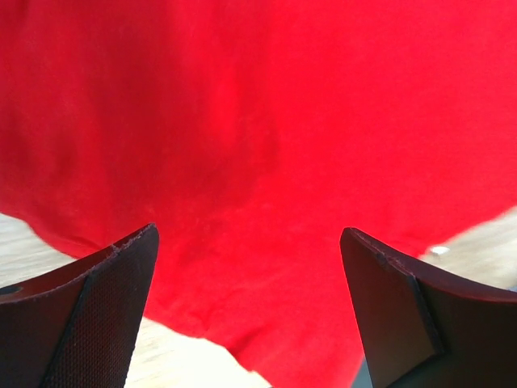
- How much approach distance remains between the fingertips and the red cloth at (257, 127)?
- 6.2 cm
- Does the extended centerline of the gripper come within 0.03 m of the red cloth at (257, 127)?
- Yes
